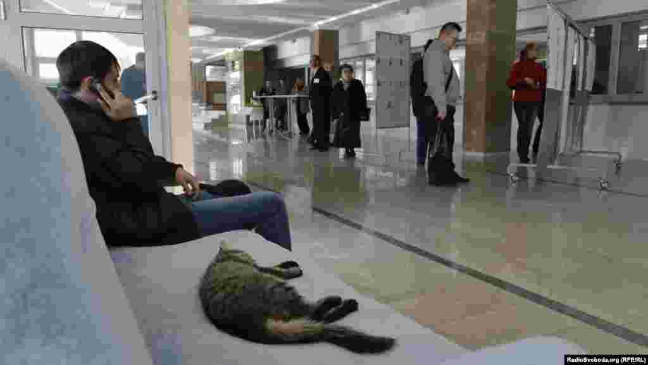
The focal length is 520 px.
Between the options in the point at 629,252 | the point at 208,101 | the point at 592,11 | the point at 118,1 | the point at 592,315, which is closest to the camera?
the point at 592,315

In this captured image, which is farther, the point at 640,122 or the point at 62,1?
the point at 640,122

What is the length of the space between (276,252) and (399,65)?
596 centimetres

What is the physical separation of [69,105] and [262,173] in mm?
4323

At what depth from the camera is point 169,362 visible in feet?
2.68

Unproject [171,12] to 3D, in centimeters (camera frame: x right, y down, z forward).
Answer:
(-115, -128, 389)

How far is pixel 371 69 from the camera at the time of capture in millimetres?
12477

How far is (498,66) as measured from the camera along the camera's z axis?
7.19 meters

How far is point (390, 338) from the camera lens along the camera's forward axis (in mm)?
938

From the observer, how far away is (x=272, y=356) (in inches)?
34.3

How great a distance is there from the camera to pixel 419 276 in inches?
91.4

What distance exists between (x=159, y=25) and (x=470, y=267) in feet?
9.45

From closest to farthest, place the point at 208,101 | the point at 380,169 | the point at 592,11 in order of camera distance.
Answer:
1. the point at 380,169
2. the point at 592,11
3. the point at 208,101

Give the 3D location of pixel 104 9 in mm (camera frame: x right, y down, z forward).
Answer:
(-1671, -1313, 3918)

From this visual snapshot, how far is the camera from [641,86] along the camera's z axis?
22.4 ft

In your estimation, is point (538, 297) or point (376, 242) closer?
point (538, 297)

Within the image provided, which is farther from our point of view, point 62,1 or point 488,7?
point 488,7

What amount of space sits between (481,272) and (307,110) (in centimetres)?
1033

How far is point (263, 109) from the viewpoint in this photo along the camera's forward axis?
45.9 feet

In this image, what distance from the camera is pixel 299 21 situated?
11922 millimetres

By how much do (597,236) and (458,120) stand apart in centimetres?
718

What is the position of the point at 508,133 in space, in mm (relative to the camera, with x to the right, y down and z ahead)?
(2689, -710, 7516)

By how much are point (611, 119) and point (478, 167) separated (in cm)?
252
